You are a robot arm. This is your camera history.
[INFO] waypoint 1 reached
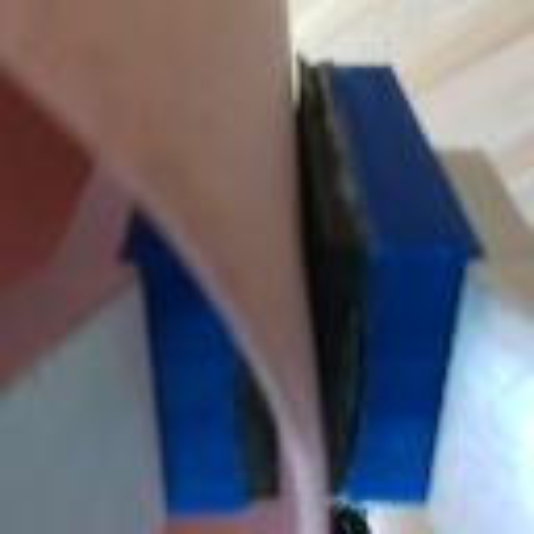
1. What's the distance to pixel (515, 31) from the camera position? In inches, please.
17.3
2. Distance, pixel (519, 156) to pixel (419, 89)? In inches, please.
4.6
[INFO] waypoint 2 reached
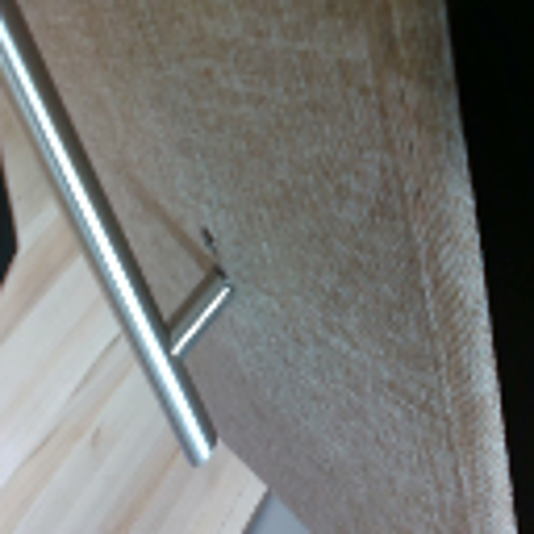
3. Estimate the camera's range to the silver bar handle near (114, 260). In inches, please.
6.0
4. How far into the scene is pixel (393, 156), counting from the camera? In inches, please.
3.4
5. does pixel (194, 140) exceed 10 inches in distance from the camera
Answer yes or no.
no
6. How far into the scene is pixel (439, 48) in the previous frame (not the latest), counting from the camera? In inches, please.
17.5
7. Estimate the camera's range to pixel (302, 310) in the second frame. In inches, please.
5.5
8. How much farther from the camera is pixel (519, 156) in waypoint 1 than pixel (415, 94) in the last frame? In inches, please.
16.4
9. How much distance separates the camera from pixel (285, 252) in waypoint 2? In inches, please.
5.1
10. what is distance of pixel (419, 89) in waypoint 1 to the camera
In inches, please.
18.1
